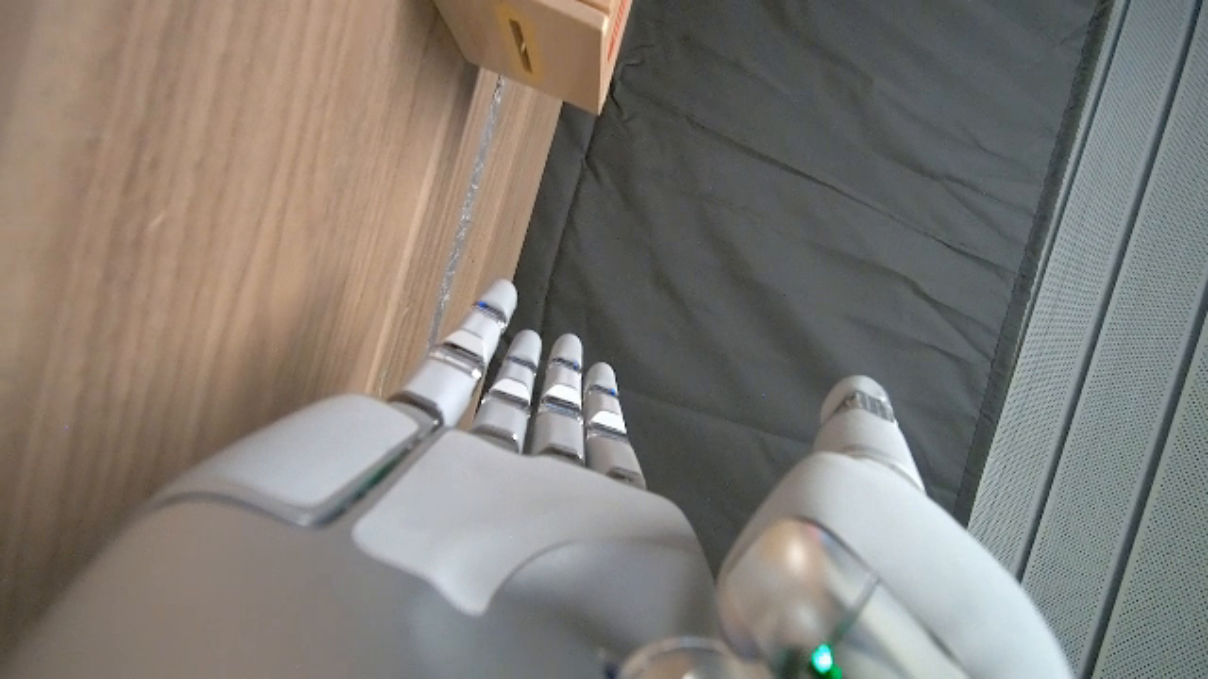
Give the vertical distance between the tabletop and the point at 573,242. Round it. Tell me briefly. Its height is 6 cm.
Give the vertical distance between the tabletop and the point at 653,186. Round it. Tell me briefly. It's 15 cm up.
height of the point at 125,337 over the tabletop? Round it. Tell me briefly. It's 0 cm up.
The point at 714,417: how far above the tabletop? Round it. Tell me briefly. It's 34 cm up.
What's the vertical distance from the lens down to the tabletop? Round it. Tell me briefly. The camera is at 12 cm.
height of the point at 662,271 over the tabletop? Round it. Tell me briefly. Its height is 20 cm.
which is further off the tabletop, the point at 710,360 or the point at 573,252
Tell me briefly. The point at 710,360 is higher.
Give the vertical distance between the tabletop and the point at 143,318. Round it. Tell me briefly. Its height is 0 cm.
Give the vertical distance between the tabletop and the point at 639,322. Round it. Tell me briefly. It's 19 cm up.
